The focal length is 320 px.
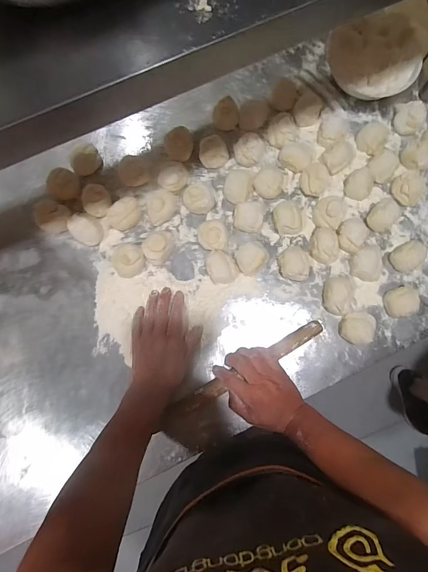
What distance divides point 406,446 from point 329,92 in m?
1.272

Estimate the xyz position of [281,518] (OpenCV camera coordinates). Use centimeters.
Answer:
(6.3, 21.6, 29.3)

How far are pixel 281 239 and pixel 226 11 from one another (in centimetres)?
33.7

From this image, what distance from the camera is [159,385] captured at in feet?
1.565

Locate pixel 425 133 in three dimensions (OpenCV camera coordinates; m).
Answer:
(0.389, -0.279, 0.573)

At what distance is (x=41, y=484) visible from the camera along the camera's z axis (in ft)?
1.642

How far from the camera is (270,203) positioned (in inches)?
22.39

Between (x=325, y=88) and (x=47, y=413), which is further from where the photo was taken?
(x=325, y=88)

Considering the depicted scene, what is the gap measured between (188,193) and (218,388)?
324 mm

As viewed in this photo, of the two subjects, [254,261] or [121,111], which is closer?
[121,111]

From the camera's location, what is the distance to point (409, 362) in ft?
4.007

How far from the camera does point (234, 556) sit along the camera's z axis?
0.252 meters

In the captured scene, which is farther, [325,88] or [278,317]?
[325,88]

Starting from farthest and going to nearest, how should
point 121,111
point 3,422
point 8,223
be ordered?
point 8,223 > point 3,422 > point 121,111

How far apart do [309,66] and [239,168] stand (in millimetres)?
246

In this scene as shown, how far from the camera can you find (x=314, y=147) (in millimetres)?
584

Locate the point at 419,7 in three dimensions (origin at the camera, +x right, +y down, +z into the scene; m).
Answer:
(0.601, -0.811, 0.917)

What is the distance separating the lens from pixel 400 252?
0.531 meters

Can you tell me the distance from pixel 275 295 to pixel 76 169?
1.323 ft

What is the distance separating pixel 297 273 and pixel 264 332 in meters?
0.114

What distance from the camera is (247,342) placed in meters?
0.537

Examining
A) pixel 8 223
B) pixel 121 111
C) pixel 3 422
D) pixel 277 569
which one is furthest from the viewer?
pixel 8 223

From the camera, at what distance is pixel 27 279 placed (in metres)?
0.557
